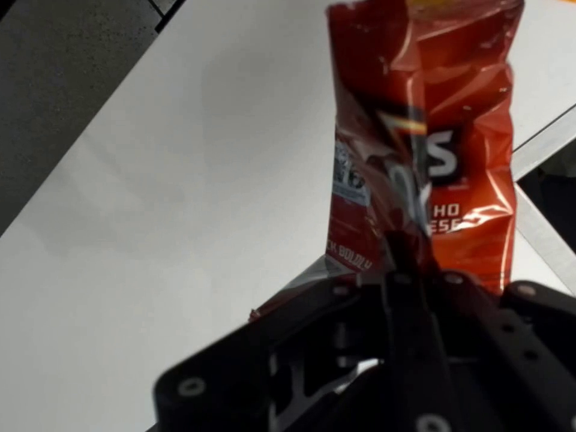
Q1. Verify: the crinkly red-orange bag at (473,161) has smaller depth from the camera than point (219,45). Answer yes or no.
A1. yes

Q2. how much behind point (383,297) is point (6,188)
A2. about 1.372 m

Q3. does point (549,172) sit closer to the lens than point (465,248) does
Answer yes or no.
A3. no

